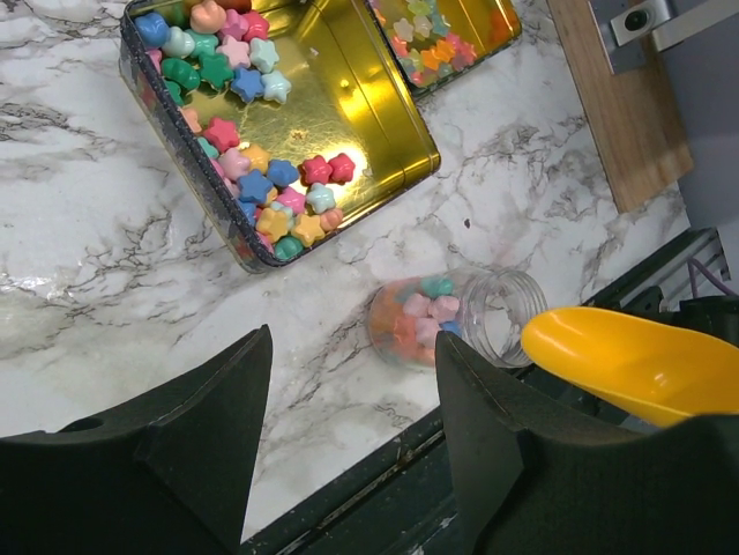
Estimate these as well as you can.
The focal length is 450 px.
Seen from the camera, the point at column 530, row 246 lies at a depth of 48.9 centimeters.
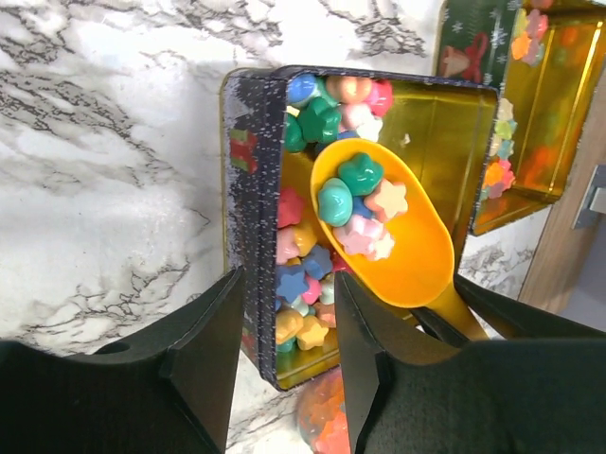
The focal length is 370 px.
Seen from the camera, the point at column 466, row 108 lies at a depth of 25.5 centimeters.
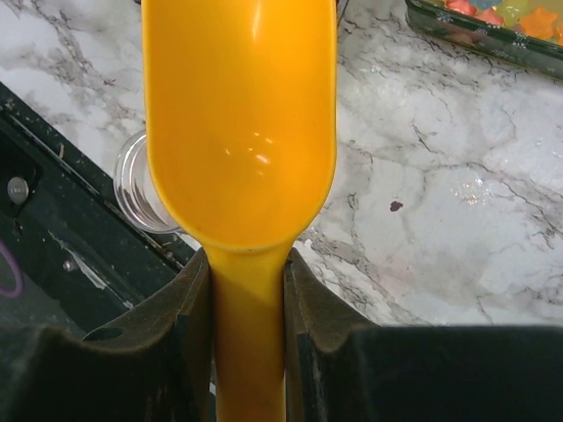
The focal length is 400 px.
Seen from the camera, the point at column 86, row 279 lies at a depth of 40.8 centimeters.
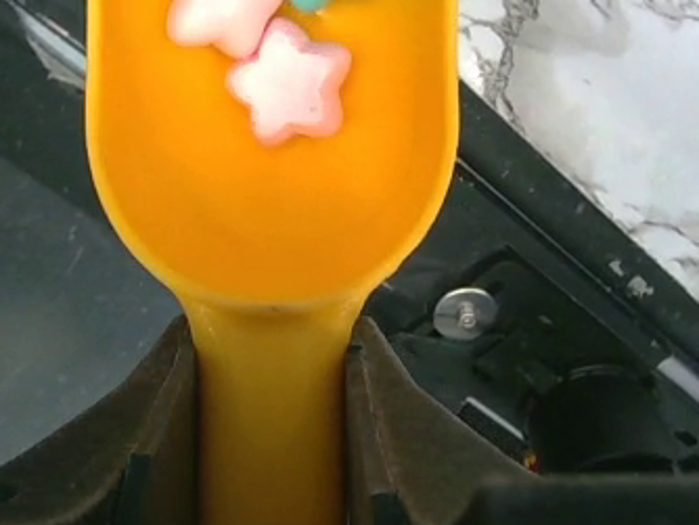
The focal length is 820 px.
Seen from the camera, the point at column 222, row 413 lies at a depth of 12.1 centimeters.
